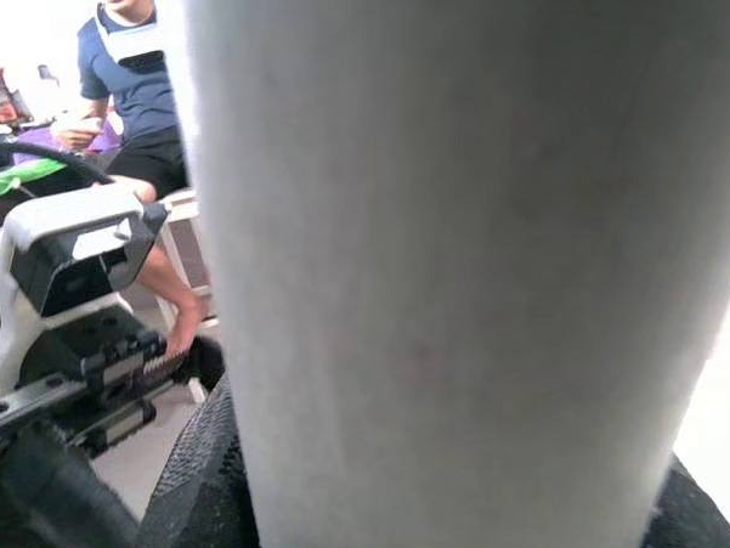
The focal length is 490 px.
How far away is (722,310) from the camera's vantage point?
0.054 metres

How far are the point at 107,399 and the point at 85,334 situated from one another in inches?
1.05

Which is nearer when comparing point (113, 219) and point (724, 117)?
point (724, 117)

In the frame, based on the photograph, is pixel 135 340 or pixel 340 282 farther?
pixel 135 340

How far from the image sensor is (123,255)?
183 millimetres

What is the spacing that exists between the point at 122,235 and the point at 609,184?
17.4 cm

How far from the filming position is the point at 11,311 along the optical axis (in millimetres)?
182

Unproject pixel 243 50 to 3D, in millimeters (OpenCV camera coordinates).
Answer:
(-11, -20, 44)

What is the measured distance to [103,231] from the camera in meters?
0.174

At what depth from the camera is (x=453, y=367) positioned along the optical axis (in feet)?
0.167

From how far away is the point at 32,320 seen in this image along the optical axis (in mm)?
184

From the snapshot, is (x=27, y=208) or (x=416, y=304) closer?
(x=416, y=304)

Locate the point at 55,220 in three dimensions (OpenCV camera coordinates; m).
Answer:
(-0.106, -0.018, 0.166)

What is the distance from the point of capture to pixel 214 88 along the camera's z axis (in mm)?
47

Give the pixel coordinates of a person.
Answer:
(140, 79)

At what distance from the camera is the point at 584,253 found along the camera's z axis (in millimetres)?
46

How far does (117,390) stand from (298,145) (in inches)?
7.37

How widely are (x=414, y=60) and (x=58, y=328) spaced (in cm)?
19.5
